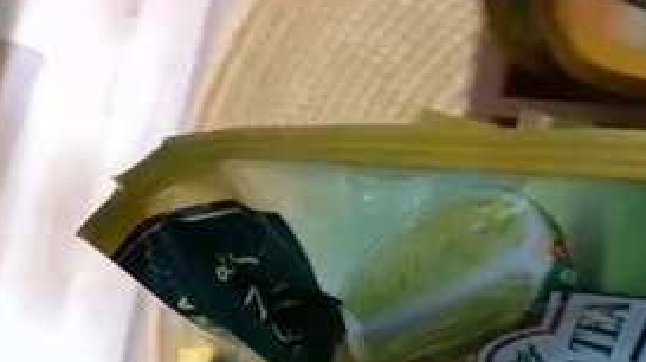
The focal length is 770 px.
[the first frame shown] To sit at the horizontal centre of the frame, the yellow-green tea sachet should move left.
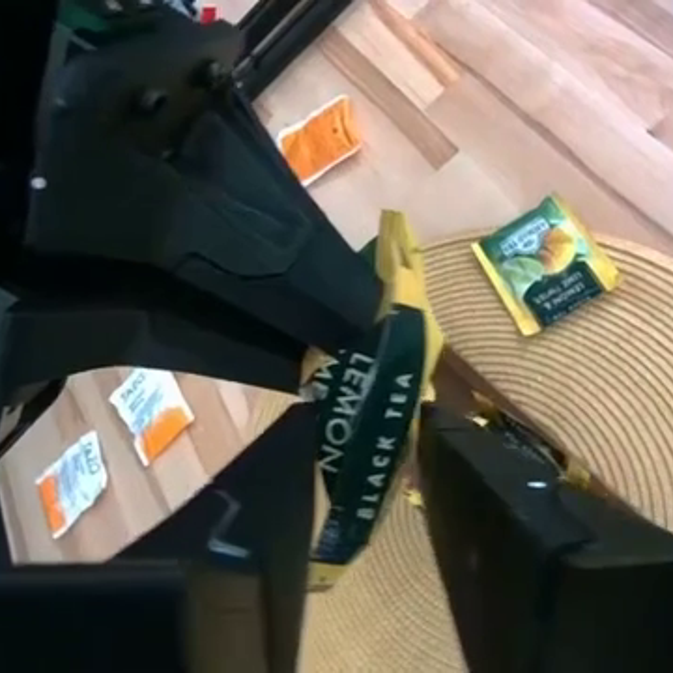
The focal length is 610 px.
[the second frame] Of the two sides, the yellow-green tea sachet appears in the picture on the right.
